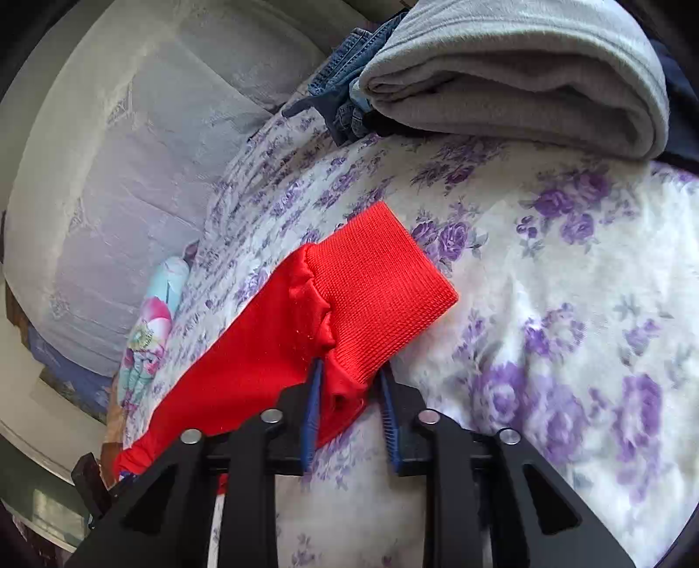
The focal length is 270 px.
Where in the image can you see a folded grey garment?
[516, 74]

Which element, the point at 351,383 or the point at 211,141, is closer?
the point at 351,383

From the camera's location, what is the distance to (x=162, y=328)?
0.599 metres

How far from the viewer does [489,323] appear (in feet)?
0.284

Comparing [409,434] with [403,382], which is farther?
[403,382]

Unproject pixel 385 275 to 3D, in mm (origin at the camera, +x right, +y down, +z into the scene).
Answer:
(14, -9, 107)

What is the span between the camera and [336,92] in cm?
30.4

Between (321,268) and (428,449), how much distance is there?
0.093 metres

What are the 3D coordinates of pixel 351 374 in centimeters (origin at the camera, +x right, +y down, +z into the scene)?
(0.0, 2.9, 10.1)

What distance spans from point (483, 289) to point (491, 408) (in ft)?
0.150

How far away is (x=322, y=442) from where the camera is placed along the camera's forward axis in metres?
0.113

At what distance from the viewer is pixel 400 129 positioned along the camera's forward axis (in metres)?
0.239

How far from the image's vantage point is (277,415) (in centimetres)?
7.4

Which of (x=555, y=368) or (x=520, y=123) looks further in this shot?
(x=520, y=123)

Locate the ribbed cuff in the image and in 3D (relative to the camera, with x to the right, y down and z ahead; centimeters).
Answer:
[384,287], at (1.3, -0.4, 10.4)

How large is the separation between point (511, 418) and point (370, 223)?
0.336ft

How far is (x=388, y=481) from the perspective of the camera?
8.3 cm

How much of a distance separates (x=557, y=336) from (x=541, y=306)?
0.013m

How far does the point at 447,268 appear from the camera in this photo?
11.5 cm
